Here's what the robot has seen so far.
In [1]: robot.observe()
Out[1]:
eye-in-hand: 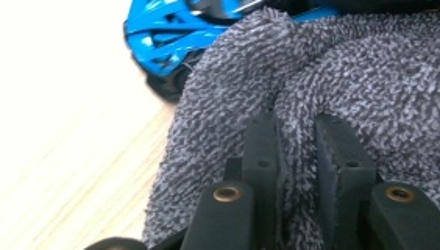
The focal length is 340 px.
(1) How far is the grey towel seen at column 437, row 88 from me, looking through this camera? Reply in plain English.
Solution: That's 7.4 cm.
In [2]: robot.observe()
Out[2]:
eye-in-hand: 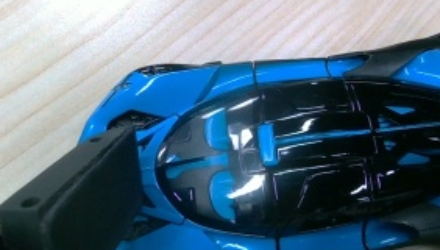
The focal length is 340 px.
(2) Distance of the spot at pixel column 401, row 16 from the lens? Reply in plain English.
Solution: Looks like 14.3 cm.
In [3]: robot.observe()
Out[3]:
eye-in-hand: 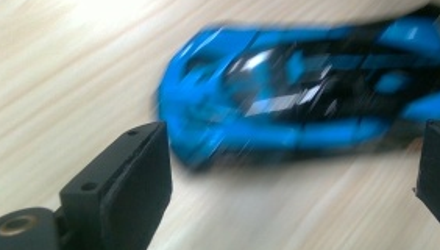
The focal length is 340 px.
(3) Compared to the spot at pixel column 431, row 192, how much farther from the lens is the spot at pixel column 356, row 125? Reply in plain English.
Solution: Just about 5.4 cm.
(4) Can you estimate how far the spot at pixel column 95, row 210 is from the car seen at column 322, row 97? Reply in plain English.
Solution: About 10.3 cm apart.
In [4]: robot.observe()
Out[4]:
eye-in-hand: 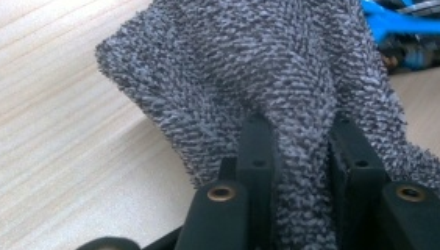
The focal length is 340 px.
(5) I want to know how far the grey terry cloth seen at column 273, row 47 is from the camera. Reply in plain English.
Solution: 9.0 cm, roughly.
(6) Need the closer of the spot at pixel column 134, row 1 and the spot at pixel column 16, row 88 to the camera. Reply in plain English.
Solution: The spot at pixel column 16, row 88 is the nearer one.
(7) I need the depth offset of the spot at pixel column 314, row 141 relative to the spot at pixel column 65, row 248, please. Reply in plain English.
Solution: Estimated -6.3 cm.
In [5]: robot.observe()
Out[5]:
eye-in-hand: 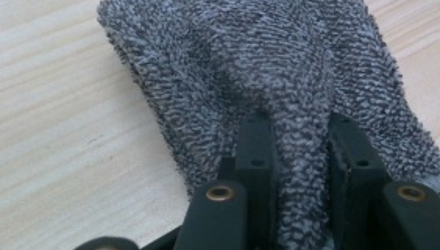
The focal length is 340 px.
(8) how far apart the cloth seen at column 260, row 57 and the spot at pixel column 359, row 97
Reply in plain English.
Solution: Around 3.2 cm.
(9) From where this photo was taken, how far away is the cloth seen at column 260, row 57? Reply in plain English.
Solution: About 9.7 cm.
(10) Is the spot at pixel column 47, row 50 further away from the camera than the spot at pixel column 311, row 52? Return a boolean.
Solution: true
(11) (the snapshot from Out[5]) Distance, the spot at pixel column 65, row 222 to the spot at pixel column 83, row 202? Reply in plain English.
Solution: Around 0.9 cm, point to point.
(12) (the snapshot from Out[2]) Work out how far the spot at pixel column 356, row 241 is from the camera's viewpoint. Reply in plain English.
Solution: Somewhere near 8.9 cm.
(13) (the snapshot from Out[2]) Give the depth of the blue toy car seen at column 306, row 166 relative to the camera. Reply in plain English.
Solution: The camera is 9.0 cm from the blue toy car seen at column 306, row 166.
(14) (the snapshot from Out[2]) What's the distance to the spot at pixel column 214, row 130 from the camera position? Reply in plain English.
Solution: It's roughly 9.8 cm from the lens.
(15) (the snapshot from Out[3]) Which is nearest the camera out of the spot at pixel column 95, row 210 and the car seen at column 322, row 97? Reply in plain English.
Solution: The spot at pixel column 95, row 210 is the nearer one.
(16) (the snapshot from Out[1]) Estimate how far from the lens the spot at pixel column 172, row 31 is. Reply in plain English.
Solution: The camera is 13.8 cm from the spot at pixel column 172, row 31.
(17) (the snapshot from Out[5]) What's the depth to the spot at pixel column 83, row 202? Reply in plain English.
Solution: 13.2 cm or so.
